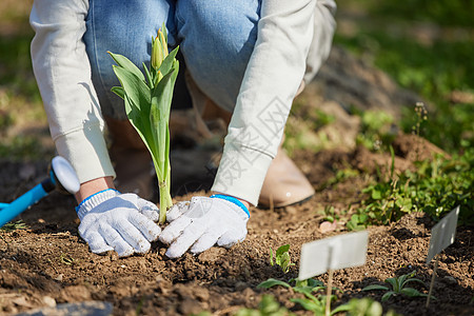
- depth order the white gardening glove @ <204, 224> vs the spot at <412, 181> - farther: The spot at <412, 181>.
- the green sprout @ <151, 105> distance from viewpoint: 102.8 cm.
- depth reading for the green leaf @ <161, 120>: 103.9 cm.
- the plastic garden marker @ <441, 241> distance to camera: 94.0 cm.
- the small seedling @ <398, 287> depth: 98.1 cm.
